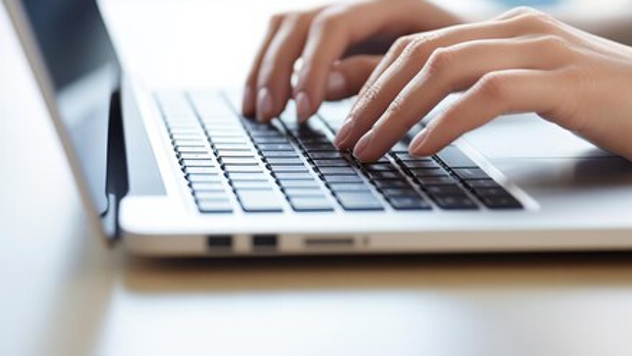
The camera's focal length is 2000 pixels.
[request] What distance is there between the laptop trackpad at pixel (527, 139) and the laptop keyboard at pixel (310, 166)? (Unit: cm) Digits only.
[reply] 11.6
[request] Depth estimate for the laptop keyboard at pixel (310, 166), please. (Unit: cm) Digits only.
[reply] 78.0
